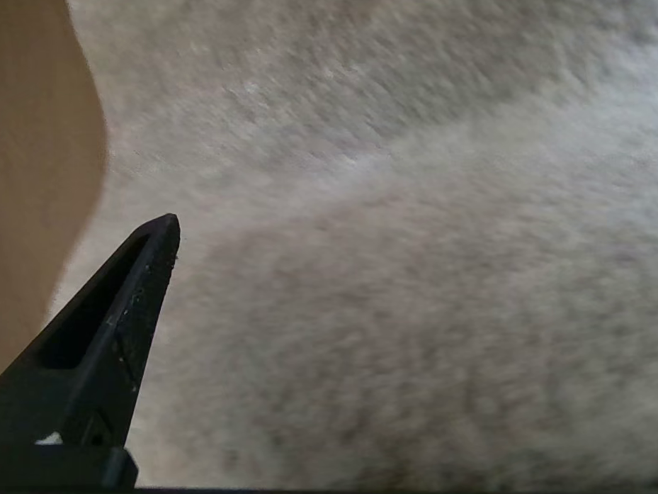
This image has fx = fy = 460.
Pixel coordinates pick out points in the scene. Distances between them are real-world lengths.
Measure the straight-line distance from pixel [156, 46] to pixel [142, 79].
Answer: ~0.018 meters
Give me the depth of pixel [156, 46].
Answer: ~0.224 meters
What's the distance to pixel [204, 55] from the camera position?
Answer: ~0.209 meters
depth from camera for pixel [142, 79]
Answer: ~0.230 meters
